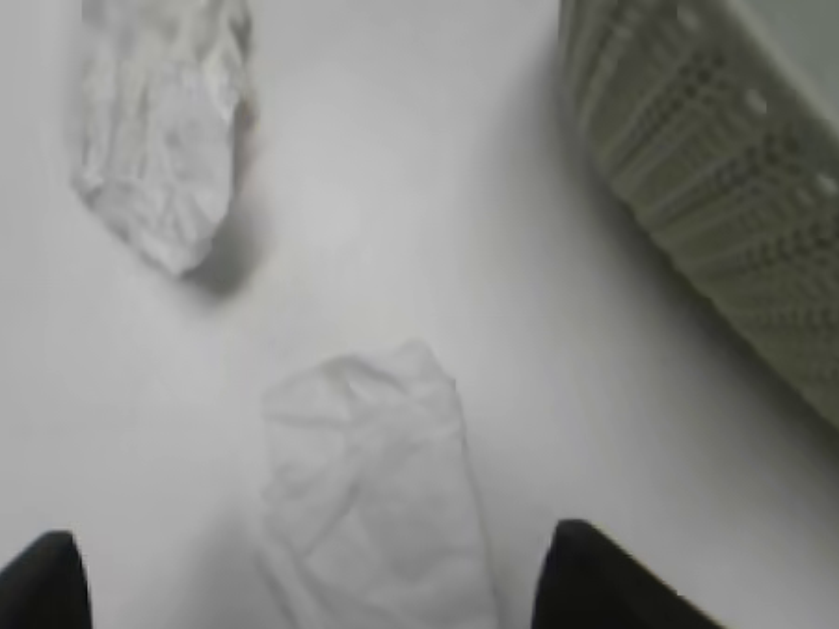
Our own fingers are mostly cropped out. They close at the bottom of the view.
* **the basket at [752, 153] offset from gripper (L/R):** 52 mm to the right
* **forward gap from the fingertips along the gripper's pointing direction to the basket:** 9 mm
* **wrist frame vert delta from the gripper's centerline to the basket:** 56 mm up
